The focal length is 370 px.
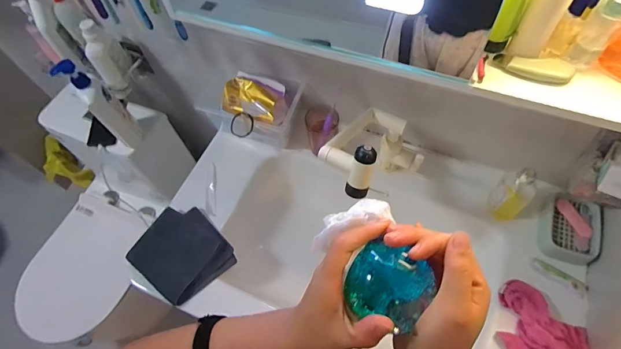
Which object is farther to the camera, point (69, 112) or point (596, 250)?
point (69, 112)

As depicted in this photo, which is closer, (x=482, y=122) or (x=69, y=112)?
(x=482, y=122)

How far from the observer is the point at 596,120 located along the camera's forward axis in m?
0.465

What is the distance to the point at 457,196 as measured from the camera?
32.40 inches

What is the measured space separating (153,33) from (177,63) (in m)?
0.106

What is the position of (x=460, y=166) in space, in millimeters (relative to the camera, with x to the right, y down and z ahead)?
(331, -18, 809)

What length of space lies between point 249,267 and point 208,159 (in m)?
0.262

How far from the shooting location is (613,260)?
24.64 inches

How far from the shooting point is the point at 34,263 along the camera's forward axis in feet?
3.790

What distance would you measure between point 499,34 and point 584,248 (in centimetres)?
45.0

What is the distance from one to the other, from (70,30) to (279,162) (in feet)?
1.991

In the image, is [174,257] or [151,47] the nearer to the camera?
[174,257]

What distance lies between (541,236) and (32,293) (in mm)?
1371

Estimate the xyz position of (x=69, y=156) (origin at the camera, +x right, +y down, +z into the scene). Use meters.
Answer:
(-0.990, -0.072, 1.508)

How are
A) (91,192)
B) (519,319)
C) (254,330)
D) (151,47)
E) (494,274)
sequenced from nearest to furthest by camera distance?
(254,330), (519,319), (494,274), (151,47), (91,192)

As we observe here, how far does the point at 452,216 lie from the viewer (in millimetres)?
770

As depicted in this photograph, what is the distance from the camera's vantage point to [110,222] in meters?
1.237

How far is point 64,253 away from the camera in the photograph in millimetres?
1185

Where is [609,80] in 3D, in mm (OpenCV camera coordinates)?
(366, -115, 450)

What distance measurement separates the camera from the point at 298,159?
0.827m

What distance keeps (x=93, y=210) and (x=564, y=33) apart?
1.345m

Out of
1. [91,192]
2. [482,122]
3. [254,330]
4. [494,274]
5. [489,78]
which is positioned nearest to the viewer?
[254,330]

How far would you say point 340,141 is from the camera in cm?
61.3
